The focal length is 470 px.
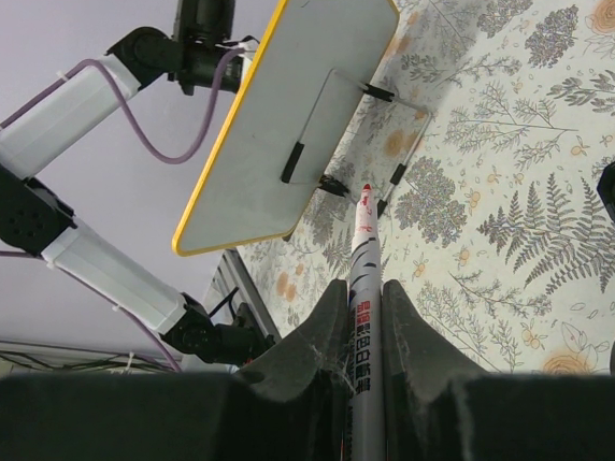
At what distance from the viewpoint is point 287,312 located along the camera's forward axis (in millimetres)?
725

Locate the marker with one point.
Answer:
(365, 230)

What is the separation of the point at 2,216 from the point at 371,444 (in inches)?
24.28

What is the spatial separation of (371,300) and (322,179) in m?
0.59

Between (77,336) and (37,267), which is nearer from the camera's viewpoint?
(37,267)

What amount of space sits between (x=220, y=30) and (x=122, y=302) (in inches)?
15.36

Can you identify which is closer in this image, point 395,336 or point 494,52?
point 395,336

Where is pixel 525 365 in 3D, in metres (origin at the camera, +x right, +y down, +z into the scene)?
(0.175, 0.109, 0.354)

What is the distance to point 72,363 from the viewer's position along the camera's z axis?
102.2 centimetres

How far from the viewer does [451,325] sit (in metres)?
0.43

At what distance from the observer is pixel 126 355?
1078mm

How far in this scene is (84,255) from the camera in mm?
642

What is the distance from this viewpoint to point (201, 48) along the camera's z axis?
62.8cm

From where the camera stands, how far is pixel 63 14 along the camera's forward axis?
2.608ft

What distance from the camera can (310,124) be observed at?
0.54 m

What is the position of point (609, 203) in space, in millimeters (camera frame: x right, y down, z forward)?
(194, -17, 276)

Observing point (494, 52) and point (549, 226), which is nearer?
point (549, 226)

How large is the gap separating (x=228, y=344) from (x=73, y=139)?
0.36 meters
